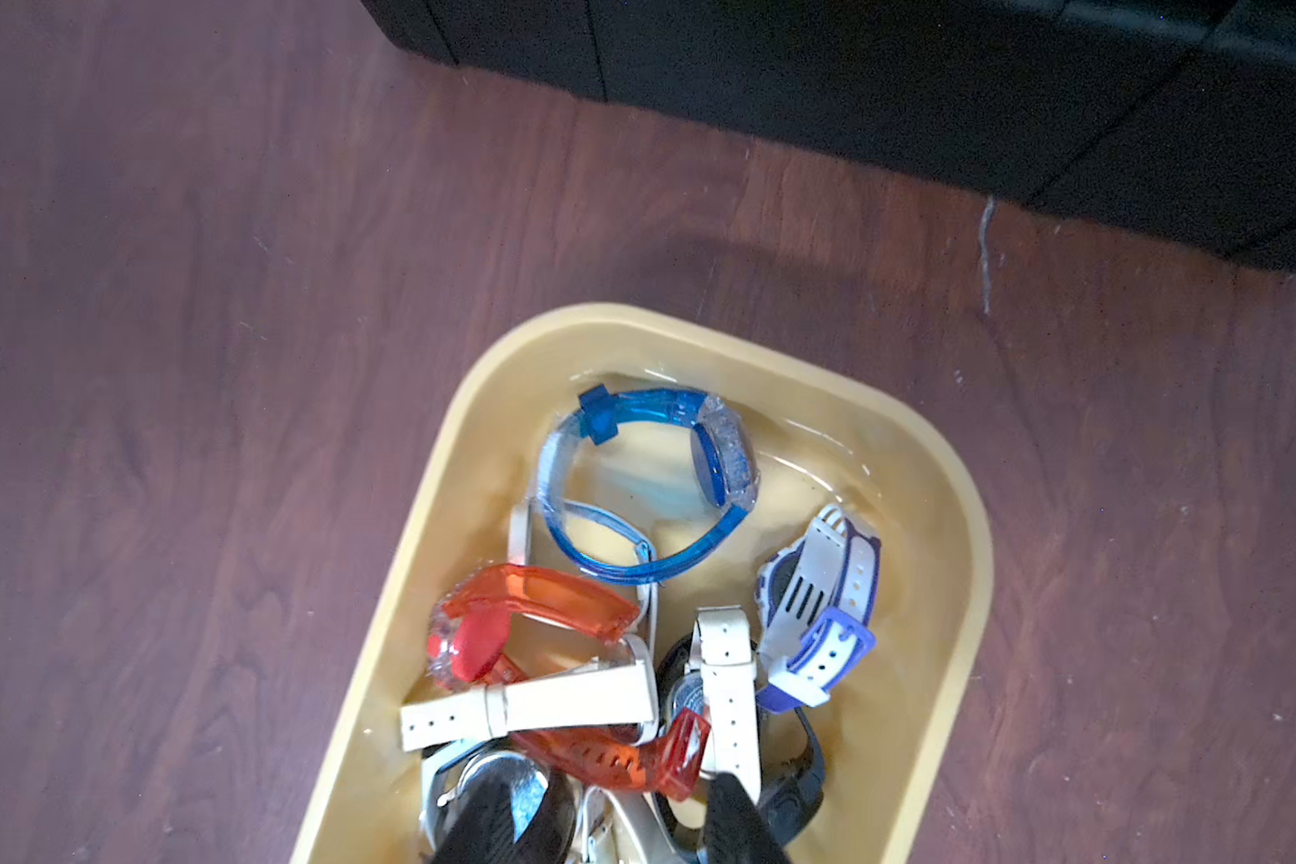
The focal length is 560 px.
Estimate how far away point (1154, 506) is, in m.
0.212
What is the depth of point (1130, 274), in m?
0.215
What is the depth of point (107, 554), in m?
0.259
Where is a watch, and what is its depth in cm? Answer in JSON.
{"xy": [687, 407], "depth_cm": 20.6}
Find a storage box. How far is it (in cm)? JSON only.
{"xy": [843, 446], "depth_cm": 19.6}
